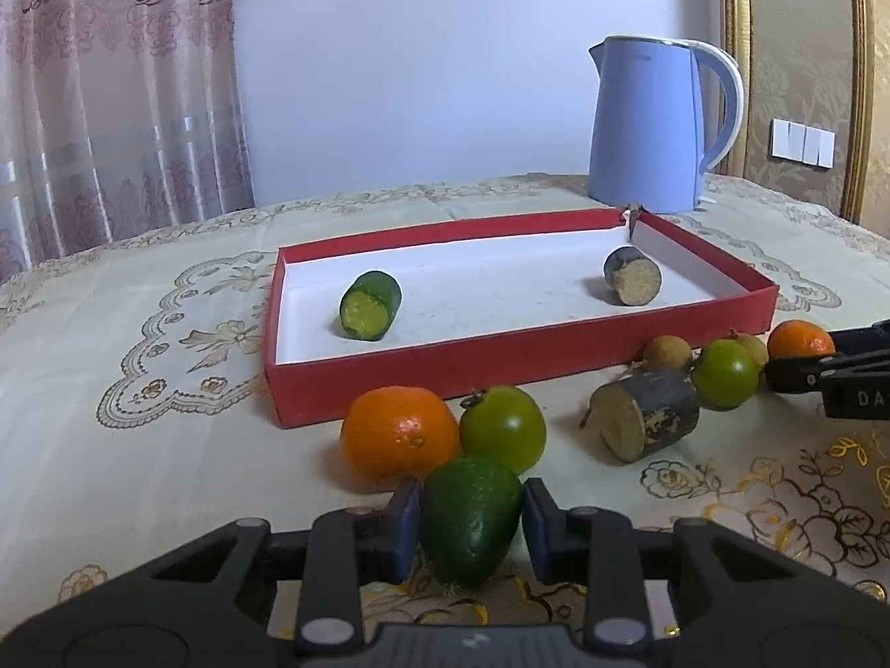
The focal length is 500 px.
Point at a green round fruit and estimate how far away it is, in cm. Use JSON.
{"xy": [504, 429], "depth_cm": 18.3}
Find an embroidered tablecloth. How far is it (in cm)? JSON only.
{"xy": [122, 466], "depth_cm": 19.6}
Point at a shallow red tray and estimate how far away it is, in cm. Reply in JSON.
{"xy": [423, 372], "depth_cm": 22.8}
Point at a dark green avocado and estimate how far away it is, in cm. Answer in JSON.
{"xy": [470, 519], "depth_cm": 12.8}
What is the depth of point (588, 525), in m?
0.10
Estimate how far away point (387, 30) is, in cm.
100.2
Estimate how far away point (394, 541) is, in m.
0.10
